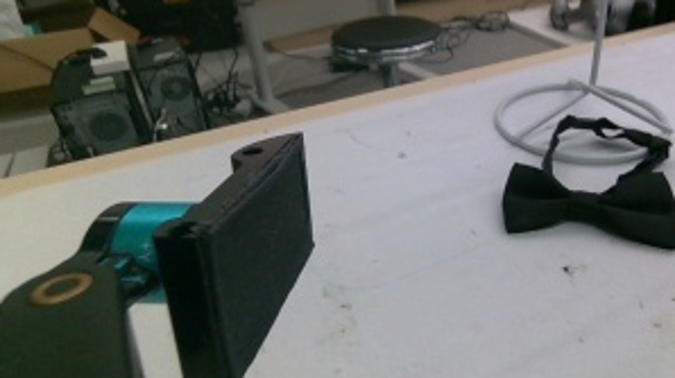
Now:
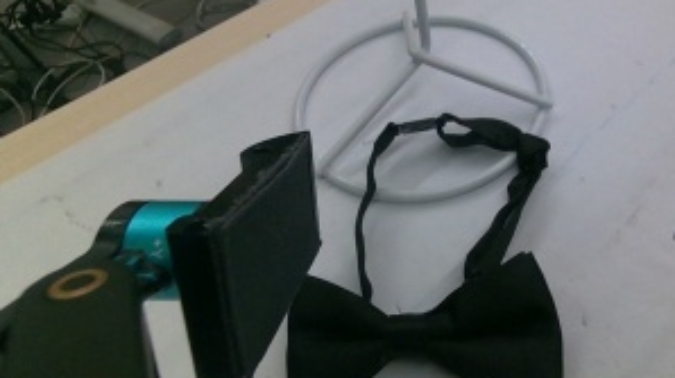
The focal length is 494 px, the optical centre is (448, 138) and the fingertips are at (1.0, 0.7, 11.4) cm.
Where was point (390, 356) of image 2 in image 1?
[568, 214]
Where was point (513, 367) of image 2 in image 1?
[647, 226]
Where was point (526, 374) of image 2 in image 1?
[655, 232]
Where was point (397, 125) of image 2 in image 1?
[573, 118]
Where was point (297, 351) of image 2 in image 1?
[510, 200]
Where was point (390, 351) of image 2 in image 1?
[571, 207]
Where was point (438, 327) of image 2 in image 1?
[602, 198]
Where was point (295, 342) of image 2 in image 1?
[510, 195]
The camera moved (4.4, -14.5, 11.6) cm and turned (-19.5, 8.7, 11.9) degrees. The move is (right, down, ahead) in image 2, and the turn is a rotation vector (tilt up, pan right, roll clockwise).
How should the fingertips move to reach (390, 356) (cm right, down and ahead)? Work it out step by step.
In image 1: (568, 214)
Lens distortion: small
Corrected for the turn = (568, 214) rotated by (19.5, -8.7, -11.9) degrees = (487, 27)
Parallax in y = 27 - 356 = -329 px
Pixels from centre = 27 - 138 = -111 px
Depth = (focal length * move down - pixels from centre * move ahead) / parallax = (494 * (-14.5) - (-111) * 11.6) / (-329) = (-7163 - (-1287.6)) / (-329) = -5875.4 / (-329) = 17.9 cm
Right of the camera = (x - centre x) * depth / focal length = (390 - 448) * 17.9 / 494 = -2.1 cm
Down from the camera = (y - centre y) * depth / focal length = (356 - 138) * 17.9 / 494 = 7.9 cm
Offset = (right, down, depth) - fingertips = (-2.1, 7.9, 17.9) - (1.0, 0.7, 11.4) = (-3.1, 7.2, 6.5) cm
Is that point where the fingertips would close? no
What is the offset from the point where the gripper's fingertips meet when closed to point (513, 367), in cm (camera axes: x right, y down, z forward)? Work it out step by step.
In image 1: (647, 226)
Lens distortion: small
Corrected for the turn = (647, 226) rotated by (19.5, -8.7, -11.9) degrees = (562, 23)
Parallax in y = 23 - 367 = -344 px
Pixels from centre = 23 - 138 = -115 px
Depth = (focal length * move down - pixels from centre * move ahead) / parallax = (494 * (-14.5) - (-115) * 11.6) / (-344) = (-7163 - (-1334)) / (-344) = -5829 / (-344) = 16.9 cm
Right of the camera = (x - centre x) * depth / focal length = (513 - 448) * 16.9 / 494 = 2.2 cm
Down from the camera = (y - centre y) * depth / focal length = (367 - 138) * 16.9 / 494 = 7.8 cm
Offset = (right, down, depth) - fingertips = (2.2, 7.8, 16.9) - (1.0, 0.7, 11.4) = (1.2, 7.1, 5.5) cm
Is that point where the fingertips would close? no
